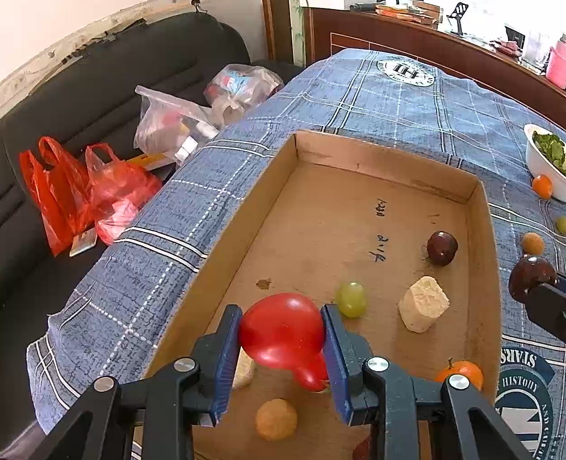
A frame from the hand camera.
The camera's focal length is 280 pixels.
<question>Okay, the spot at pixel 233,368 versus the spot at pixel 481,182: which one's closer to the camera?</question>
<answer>The spot at pixel 233,368.</answer>
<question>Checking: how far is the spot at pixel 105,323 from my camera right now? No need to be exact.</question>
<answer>0.17 m.</answer>
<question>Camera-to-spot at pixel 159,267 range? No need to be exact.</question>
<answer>0.21 m.</answer>
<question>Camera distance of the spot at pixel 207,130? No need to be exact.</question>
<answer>0.72 m.</answer>
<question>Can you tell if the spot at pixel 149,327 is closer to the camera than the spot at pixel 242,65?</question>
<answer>Yes.</answer>
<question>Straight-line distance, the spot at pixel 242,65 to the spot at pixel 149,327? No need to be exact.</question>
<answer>0.92 m.</answer>
